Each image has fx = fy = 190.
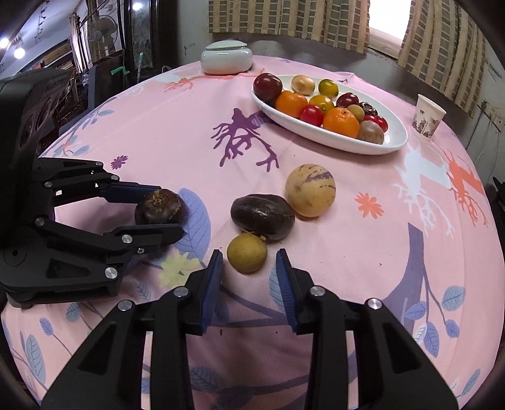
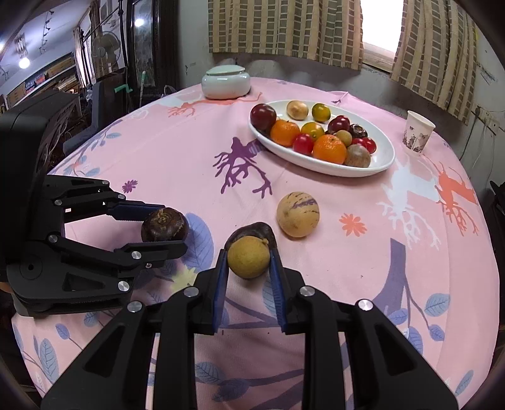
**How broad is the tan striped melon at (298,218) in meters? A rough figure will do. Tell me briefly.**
Around 0.04 metres across.

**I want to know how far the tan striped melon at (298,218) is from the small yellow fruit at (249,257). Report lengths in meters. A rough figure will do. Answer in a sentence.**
That's roughly 0.07 metres.

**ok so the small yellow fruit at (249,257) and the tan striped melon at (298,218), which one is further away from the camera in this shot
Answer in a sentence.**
My answer is the tan striped melon.

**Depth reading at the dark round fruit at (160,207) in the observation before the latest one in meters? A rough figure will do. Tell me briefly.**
About 0.14 metres.

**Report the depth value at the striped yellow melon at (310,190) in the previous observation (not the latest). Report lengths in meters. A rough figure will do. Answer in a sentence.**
It's roughly 0.13 metres from the lens.

